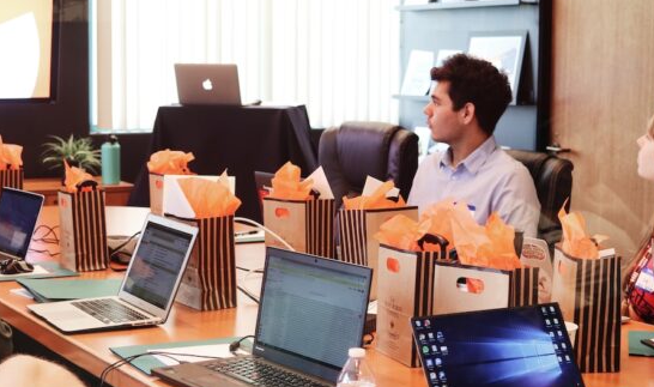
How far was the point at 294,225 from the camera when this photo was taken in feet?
10.1

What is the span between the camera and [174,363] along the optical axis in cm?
228

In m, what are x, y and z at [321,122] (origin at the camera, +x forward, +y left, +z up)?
(7.01, 0.03, 0.44)

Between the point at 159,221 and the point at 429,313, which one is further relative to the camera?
the point at 159,221

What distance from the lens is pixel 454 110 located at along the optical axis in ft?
12.4

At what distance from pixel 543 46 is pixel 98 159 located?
2.45m

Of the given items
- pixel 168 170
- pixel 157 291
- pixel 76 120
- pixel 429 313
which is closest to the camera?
pixel 429 313

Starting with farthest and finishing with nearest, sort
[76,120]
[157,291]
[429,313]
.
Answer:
[76,120] > [157,291] > [429,313]

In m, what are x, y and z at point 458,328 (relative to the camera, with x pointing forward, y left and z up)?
(1.95, -0.23, -0.23)

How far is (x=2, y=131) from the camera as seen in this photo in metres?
5.87

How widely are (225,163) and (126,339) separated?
10.2 feet

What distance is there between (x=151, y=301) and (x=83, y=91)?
12.0ft

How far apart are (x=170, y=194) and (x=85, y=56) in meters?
3.49

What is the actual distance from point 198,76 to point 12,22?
3.23ft

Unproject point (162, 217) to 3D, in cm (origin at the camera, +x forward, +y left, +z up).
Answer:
(286, 42, -6)

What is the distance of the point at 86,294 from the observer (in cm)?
293

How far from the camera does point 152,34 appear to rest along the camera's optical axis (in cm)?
640

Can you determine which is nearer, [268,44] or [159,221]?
[159,221]

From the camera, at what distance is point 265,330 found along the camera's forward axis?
2310 mm

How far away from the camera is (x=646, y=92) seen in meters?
4.94

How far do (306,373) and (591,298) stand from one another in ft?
1.89

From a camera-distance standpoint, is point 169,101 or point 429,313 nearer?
point 429,313

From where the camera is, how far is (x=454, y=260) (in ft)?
7.38
